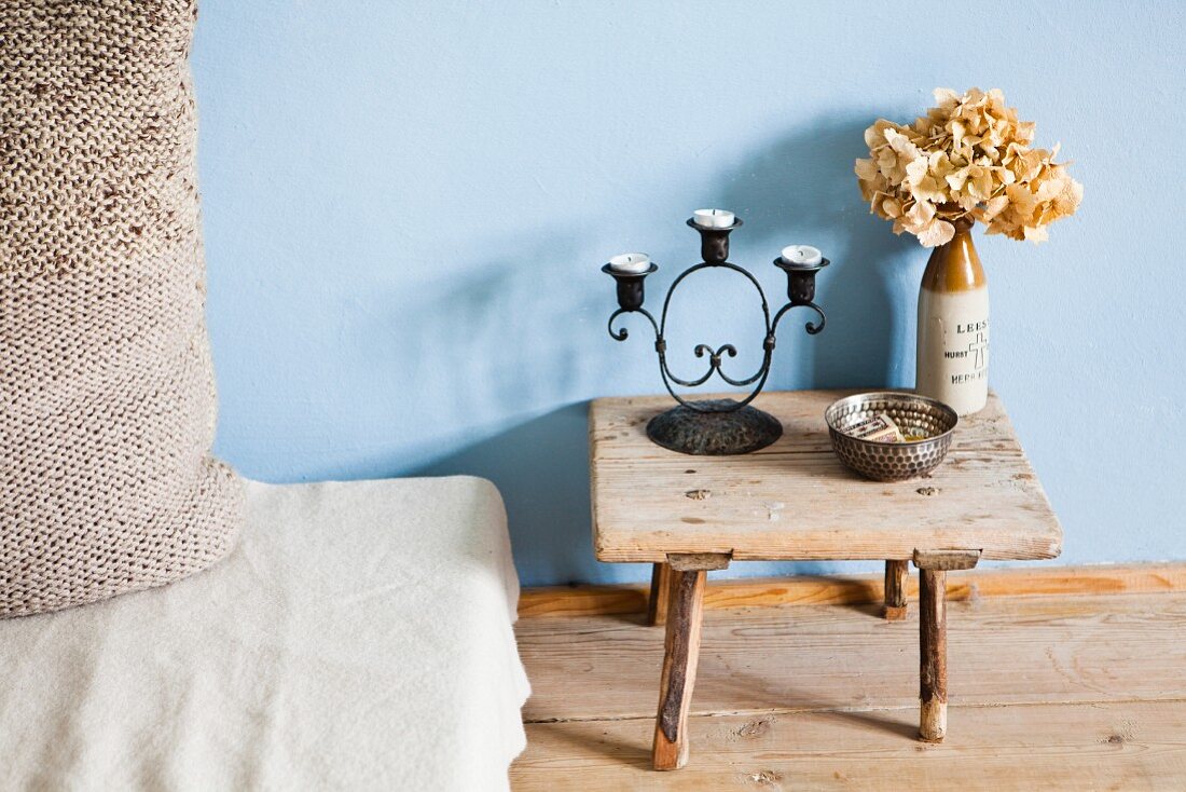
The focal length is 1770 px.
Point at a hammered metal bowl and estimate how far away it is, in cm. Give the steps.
Position in the image: (892, 452)
Opposite edges: (828, 433), (950, 435)
Span in the image = √((950 - 828)² + (435 - 433)²) = 122 px
True span ≈ 11.7 cm
Depth = focal length · true span / span in the image = 1770 · 11.7 / 122 = 169.7 cm
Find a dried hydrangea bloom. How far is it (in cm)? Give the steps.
Position in the image: (965, 172)
Opposite edges: (856, 162), (1081, 186)
Span in the image = √((1081 - 856)² + (186 - 162)²) = 226 px
True span ≈ 21.6 cm
Depth = focal length · true span / span in the image = 1770 · 21.6 / 226 = 169.2 cm
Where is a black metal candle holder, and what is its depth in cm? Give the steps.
Position in the image: (715, 413)
Opposite edges: (708, 453), (736, 219)
Span in the image = √((736 - 708)² + (453 - 219)²) = 236 px
True span ≈ 23.8 cm
Depth = focal length · true span / span in the image = 1770 · 23.8 / 236 = 178.5 cm
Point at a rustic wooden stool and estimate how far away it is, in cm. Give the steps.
Position in the image: (807, 527)
Opposite edges: (593, 530), (1056, 522)
Span in the image = √((1056 - 593)² + (530 - 522)²) = 463 px
True span ≈ 44.0 cm
Depth = focal length · true span / span in the image = 1770 · 44.0 / 463 = 168.2 cm
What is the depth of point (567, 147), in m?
1.767
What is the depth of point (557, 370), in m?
1.873
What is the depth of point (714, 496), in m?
1.688
